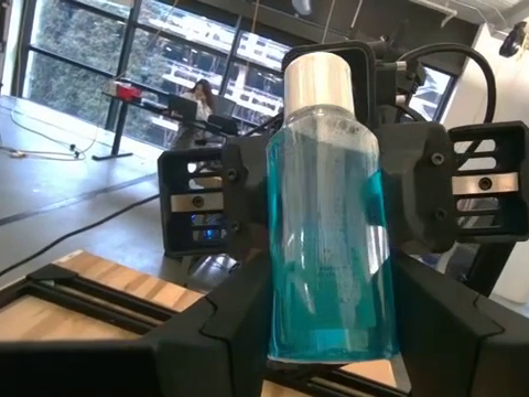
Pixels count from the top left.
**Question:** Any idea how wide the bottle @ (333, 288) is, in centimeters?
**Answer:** 3.2 cm

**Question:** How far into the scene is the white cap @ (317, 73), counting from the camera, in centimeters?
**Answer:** 11.0 cm

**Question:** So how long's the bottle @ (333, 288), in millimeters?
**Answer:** 90 mm

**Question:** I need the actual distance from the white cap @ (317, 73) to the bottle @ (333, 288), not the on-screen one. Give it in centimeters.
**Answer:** 6.5 cm

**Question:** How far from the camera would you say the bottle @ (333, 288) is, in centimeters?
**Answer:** 8.7 cm

